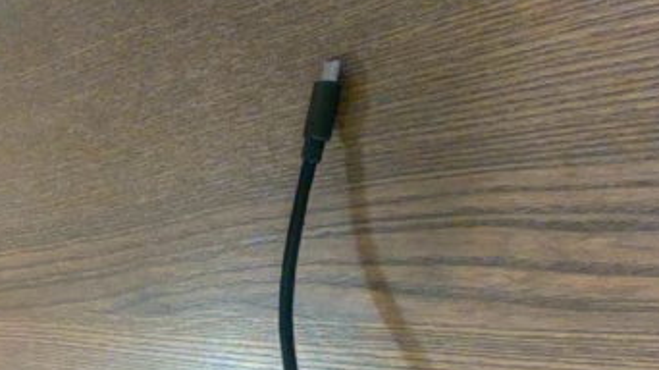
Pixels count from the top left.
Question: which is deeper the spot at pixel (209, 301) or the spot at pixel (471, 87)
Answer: the spot at pixel (209, 301)

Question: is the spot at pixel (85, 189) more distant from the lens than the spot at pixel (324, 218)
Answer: yes

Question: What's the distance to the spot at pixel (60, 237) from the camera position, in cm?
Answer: around 29.3 cm

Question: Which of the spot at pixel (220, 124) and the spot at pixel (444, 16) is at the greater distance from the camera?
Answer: the spot at pixel (220, 124)

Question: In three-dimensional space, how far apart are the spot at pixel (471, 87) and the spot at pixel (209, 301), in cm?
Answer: around 12.9 cm

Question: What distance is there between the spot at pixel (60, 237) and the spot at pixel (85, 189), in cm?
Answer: around 3.3 cm

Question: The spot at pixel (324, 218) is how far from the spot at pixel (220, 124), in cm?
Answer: around 5.6 cm

